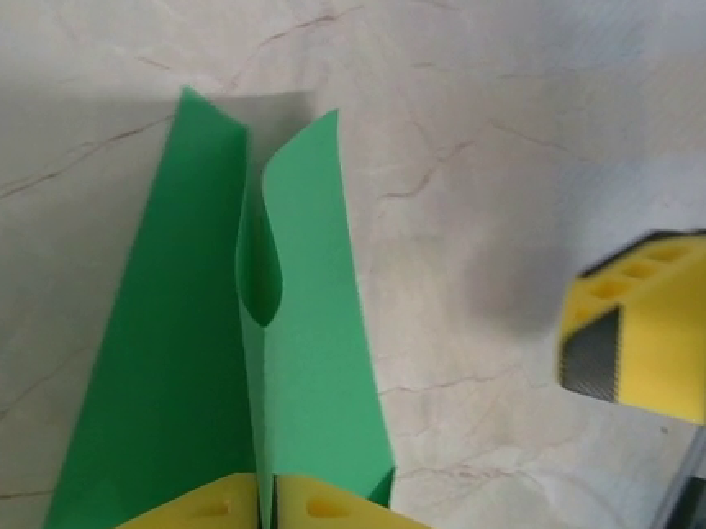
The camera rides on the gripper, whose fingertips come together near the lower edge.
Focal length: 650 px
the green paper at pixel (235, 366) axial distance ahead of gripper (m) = 0.04
